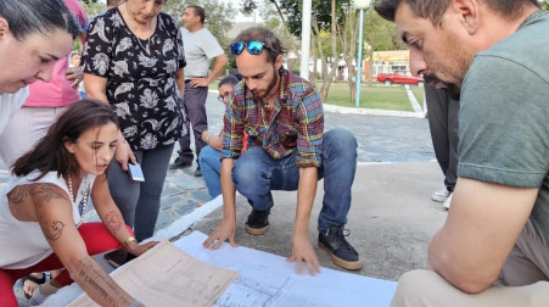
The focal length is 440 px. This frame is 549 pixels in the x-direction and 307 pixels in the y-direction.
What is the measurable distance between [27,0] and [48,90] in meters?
1.00

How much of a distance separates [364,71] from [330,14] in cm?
3126

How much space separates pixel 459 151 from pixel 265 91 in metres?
1.28

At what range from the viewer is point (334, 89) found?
22027 mm

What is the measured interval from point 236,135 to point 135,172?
57 centimetres

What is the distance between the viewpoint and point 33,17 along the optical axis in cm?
122

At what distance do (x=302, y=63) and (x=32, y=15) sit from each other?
691cm

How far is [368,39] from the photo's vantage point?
3117cm

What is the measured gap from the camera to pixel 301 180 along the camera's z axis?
7.00ft

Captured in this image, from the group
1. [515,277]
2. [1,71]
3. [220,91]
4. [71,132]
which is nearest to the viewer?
[1,71]

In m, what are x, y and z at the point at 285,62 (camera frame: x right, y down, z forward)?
(0.05, -0.50, 2.42)

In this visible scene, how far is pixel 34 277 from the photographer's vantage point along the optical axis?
2221mm

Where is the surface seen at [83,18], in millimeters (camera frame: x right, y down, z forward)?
(-1222, -859, 2644)

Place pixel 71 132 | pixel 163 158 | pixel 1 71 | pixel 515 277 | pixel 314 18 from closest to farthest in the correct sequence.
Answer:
1. pixel 1 71
2. pixel 515 277
3. pixel 71 132
4. pixel 163 158
5. pixel 314 18

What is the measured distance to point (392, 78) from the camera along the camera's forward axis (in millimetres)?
33652

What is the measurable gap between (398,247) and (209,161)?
1224 mm

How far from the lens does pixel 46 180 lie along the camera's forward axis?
62.5 inches

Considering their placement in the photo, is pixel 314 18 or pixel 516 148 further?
pixel 314 18

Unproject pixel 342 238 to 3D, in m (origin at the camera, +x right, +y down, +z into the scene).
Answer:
(0.33, 0.41, 2.32)

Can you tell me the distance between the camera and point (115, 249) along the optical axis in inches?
78.1

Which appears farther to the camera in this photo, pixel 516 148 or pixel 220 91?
pixel 220 91

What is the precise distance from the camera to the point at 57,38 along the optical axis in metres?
1.28

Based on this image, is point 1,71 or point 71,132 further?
point 71,132
